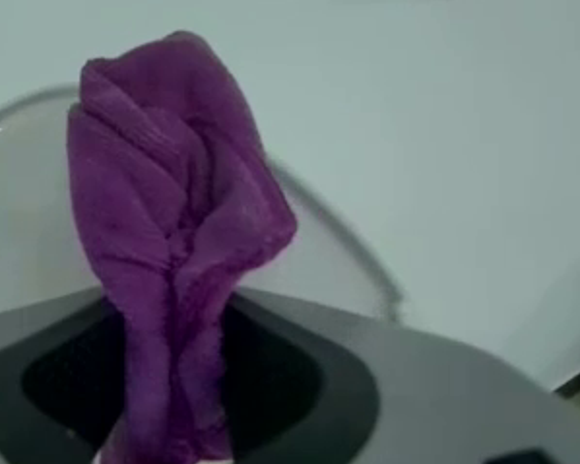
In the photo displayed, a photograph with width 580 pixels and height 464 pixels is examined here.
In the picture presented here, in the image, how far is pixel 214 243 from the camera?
3.52 inches

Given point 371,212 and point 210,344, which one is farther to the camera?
point 371,212

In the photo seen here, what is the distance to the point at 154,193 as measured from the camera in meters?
0.087

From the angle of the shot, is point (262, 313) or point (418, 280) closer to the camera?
point (262, 313)

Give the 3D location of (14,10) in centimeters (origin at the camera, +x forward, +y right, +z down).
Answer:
(23.0, -42.2, -34.2)

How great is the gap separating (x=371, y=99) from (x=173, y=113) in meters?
0.342

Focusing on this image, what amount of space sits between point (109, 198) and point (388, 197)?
386 mm

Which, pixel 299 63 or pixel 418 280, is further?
pixel 418 280

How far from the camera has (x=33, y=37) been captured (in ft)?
0.849

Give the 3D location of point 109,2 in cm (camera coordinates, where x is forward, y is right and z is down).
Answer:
(26.9, -23.4, -31.9)

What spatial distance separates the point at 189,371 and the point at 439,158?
1.370 feet

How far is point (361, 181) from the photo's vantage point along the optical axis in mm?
403

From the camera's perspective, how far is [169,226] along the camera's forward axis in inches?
3.60

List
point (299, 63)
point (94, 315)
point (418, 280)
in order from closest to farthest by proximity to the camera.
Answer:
point (94, 315), point (299, 63), point (418, 280)

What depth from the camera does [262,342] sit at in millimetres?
87

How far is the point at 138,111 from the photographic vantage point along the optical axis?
0.264 feet

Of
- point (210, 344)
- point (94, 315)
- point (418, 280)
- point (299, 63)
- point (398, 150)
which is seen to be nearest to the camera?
point (94, 315)

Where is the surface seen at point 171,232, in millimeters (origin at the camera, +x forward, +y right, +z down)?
(92, -38, 1)

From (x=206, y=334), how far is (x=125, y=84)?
0.090 m

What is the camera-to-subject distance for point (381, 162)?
399mm

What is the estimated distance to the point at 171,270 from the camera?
9.0 centimetres

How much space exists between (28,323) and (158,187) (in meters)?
0.056

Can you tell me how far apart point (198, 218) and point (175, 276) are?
21 mm
